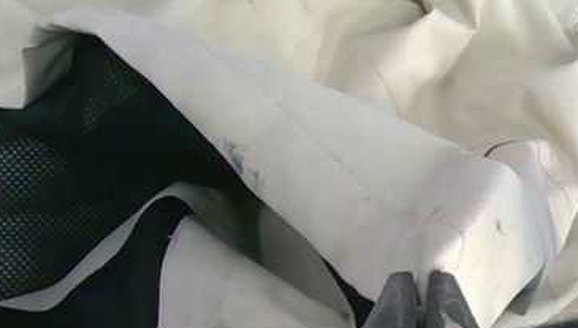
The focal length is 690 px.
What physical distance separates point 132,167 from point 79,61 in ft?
0.185

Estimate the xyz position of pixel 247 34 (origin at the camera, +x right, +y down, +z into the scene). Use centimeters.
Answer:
(-2.0, -7.0, 39.0)

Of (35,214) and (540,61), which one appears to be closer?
(35,214)

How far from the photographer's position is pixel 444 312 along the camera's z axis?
0.109 metres

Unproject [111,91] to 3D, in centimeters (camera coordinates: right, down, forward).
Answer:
(-7.8, -3.3, 33.7)

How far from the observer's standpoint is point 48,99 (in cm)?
34.6

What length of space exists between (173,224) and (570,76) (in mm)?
263

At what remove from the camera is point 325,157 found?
0.190 m

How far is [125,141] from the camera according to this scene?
0.350 m

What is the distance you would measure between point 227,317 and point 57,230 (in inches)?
4.42

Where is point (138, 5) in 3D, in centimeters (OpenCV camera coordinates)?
(-7.1, -7.8, 36.5)

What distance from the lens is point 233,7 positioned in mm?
389

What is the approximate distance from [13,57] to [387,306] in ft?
0.889

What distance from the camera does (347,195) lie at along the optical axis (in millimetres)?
181

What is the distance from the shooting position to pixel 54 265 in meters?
0.354

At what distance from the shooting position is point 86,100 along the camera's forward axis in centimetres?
34.2

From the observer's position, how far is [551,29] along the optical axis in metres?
0.436

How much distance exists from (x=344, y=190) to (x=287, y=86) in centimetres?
4.3

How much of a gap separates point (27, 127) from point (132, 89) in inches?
2.16
